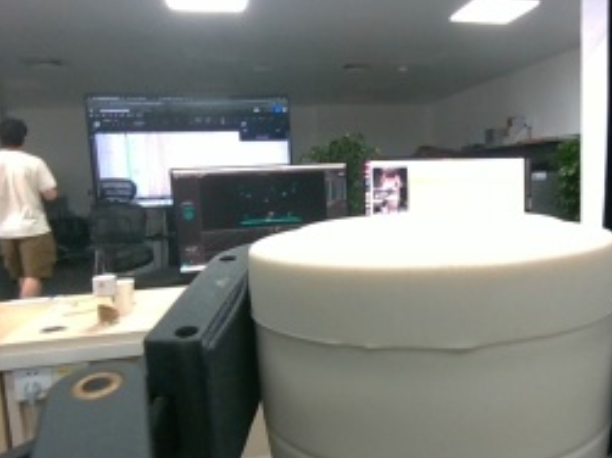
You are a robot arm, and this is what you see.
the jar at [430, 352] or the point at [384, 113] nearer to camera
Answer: The jar at [430, 352]
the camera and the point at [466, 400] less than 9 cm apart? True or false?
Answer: True
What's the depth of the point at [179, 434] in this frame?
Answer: Approximately 7.6 cm
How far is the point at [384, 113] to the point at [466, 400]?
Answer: Approximately 627.4 cm
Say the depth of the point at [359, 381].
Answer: Approximately 6.6 cm
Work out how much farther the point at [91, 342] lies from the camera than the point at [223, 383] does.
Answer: Approximately 129.2 cm
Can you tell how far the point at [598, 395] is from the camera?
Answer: Approximately 6.9 cm
